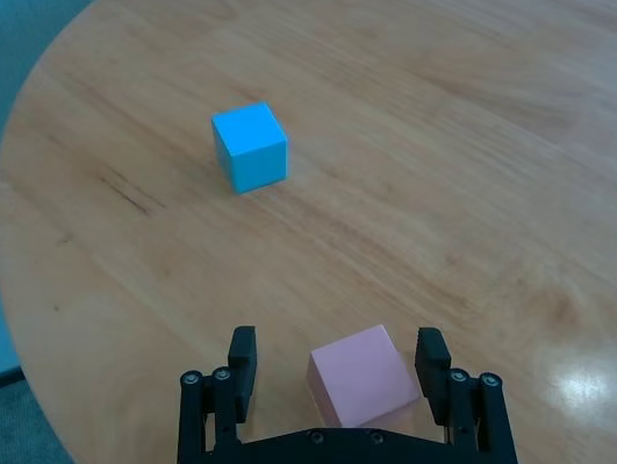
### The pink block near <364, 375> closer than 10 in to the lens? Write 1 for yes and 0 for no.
1

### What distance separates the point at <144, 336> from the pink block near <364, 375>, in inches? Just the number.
3.8

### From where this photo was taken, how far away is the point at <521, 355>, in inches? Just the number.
7.9

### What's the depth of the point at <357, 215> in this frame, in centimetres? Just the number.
23.9

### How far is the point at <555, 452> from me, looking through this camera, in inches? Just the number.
7.0

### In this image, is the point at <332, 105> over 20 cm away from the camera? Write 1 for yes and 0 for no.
1

